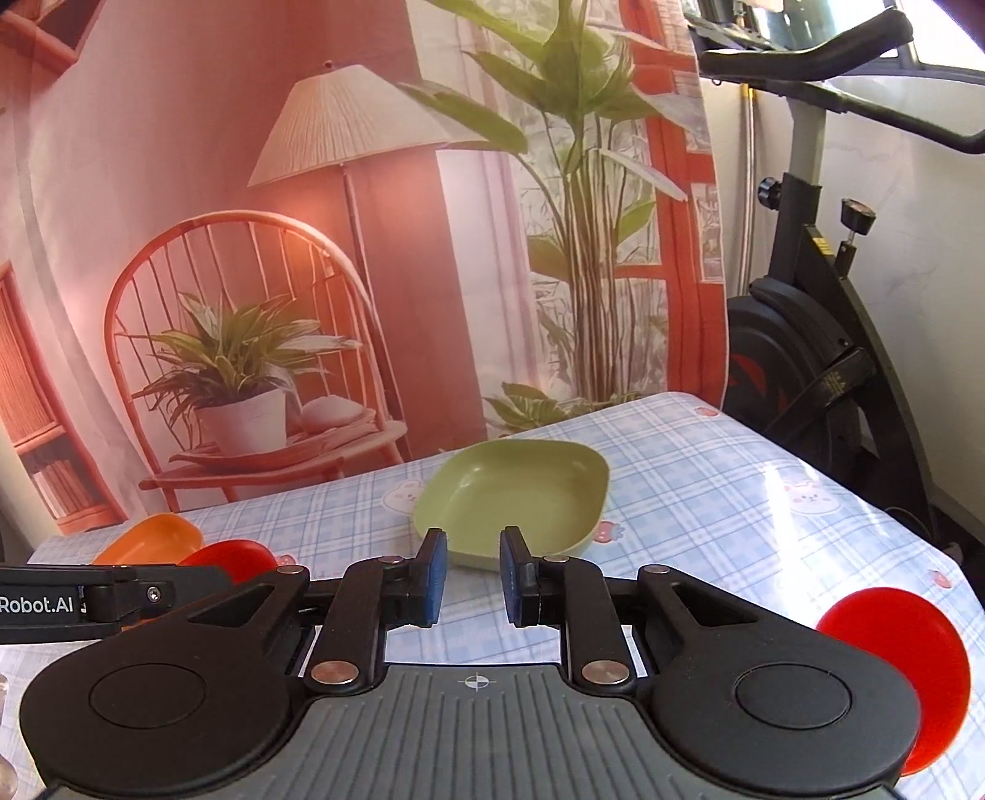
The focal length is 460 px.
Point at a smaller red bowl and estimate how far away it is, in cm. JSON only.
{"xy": [244, 559], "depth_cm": 31.3}
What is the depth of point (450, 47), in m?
0.408
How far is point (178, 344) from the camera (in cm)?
52.7
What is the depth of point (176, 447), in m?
0.605
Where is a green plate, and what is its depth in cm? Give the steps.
Position in the image: (542, 487)
Opposite edges: (417, 502), (603, 506)
Size in pixels = sqrt((603 - 417)**2 + (506 - 502)**2) = 186 px
Real size ~ 14.7 cm
Distance = focal length * real size / size in pixels = 460 * 14.7 / 186 = 36.4 cm
